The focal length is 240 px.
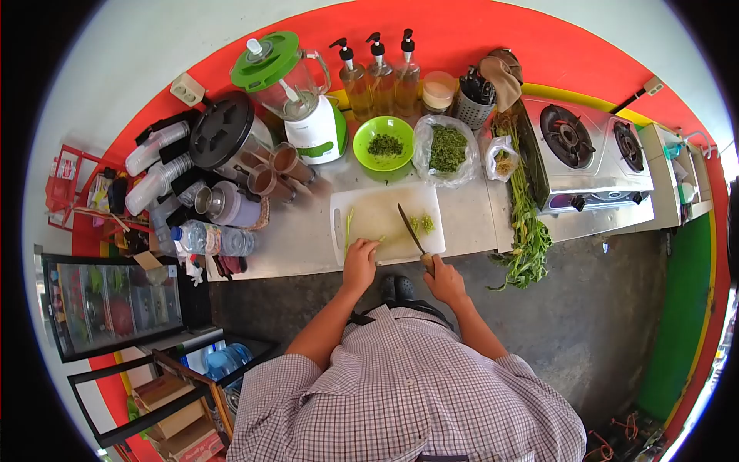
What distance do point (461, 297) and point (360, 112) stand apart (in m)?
0.585

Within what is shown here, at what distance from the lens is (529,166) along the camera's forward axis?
1.994 feet

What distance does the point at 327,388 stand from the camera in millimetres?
233

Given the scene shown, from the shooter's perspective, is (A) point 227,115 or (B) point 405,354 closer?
(B) point 405,354

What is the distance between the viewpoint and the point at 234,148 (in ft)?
1.457

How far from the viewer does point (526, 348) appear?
1.239 meters

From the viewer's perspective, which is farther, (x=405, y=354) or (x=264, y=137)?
(x=264, y=137)

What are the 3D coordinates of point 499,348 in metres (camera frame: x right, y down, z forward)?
(0.243, 0.243, 0.415)

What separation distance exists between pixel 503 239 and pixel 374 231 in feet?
1.224

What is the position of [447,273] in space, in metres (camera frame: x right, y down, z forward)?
(0.154, 0.094, 0.556)

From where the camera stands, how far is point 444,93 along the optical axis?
0.550 metres

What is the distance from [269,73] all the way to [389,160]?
1.381 feet

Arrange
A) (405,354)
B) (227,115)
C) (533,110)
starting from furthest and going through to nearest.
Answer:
(533,110) > (227,115) > (405,354)

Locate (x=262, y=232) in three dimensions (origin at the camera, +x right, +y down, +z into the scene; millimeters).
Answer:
(-396, -4, 697)

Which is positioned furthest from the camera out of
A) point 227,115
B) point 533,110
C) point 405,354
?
point 533,110

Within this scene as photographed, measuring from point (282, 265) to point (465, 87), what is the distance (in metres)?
0.732

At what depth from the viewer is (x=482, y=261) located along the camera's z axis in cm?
129.9

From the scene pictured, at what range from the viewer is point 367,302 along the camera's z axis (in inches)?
54.29

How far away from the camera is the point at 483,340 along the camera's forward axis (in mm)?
432

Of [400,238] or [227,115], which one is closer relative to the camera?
[227,115]

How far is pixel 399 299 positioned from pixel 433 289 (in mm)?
828

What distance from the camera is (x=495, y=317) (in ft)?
4.344

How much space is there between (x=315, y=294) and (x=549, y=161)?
1.393 m
